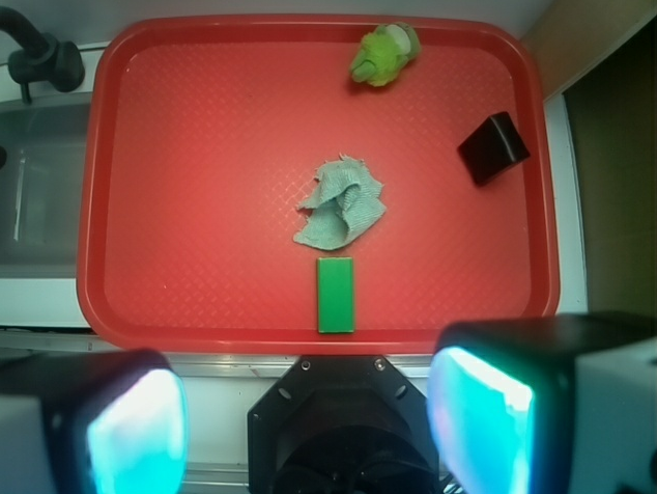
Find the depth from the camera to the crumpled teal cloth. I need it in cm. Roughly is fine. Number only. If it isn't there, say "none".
28

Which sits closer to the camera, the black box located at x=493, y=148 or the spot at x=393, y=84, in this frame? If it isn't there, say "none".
black box located at x=493, y=148

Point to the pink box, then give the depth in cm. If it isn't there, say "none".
none

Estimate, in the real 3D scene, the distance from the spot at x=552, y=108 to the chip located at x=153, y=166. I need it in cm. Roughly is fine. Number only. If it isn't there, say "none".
none

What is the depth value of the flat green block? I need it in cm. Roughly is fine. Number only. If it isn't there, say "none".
28

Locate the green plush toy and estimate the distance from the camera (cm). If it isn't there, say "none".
x=386, y=53, 28 centimeters

